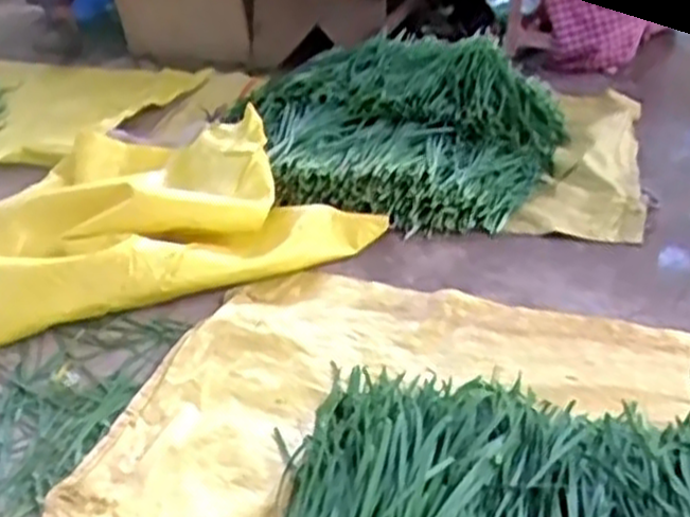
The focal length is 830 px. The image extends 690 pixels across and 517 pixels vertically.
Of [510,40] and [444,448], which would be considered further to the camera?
[510,40]

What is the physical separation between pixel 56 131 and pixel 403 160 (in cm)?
78.5

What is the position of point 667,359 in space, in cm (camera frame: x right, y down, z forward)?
(41.7, 13.1, 107.0)

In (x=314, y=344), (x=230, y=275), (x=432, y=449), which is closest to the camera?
(x=432, y=449)

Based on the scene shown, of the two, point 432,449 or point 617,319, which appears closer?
point 432,449

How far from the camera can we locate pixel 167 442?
3.225ft

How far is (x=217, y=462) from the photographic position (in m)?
0.951

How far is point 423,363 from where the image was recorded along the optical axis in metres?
1.069

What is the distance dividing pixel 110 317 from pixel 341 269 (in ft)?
1.134

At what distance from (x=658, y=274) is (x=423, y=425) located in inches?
21.39

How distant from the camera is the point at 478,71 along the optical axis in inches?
56.07

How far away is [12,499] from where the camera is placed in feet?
3.093

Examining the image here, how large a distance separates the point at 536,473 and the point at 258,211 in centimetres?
61.1

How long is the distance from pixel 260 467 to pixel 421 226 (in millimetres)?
515

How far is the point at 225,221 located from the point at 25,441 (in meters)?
0.416

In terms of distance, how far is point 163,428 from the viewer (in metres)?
1.008

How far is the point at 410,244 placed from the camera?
1297mm

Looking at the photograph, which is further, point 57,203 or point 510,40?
point 510,40

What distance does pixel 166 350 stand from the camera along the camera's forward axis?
113.2cm

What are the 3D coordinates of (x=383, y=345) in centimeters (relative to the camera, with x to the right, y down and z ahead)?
(5.1, 11.6, 109.9)

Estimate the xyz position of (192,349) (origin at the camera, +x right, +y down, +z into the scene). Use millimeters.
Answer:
(-202, 120, 1104)

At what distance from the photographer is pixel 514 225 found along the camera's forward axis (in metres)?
1.359

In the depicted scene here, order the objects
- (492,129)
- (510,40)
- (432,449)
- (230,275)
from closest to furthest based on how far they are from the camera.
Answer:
(432,449) < (230,275) < (492,129) < (510,40)
